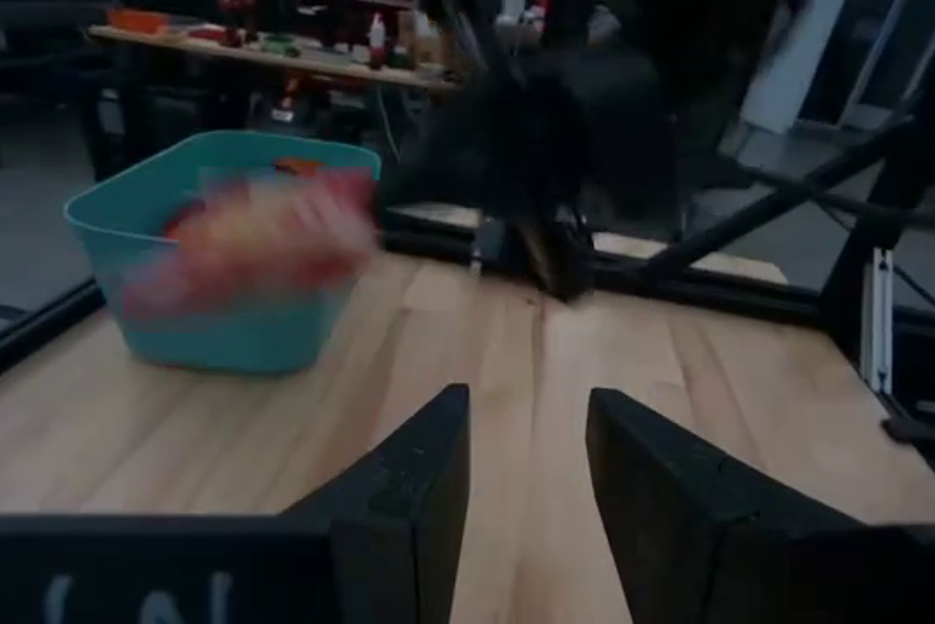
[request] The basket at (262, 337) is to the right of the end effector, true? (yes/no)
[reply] no
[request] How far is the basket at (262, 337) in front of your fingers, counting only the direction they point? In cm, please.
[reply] Roughly 28.8 centimeters.
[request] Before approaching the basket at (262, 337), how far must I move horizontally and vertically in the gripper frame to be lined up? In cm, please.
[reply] Left: 17.8 centimeters, down: 10.0 centimeters.
